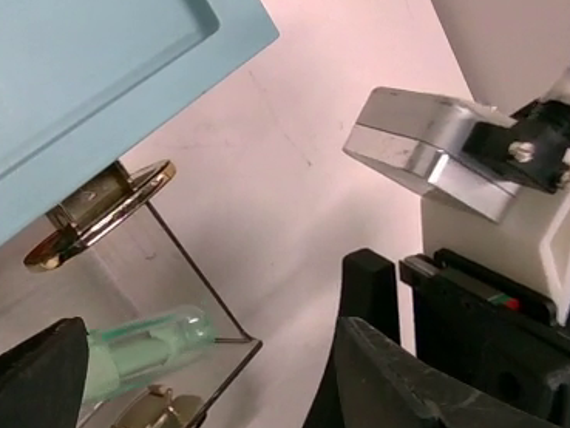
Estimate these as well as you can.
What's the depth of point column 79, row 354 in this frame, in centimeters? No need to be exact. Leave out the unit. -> 14
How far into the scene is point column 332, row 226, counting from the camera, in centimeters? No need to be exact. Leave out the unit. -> 34
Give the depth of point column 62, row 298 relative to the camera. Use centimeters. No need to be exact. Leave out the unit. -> 23
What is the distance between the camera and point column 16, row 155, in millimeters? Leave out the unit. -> 89
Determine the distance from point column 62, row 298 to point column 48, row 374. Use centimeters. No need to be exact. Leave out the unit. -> 13
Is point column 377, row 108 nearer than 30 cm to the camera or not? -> yes
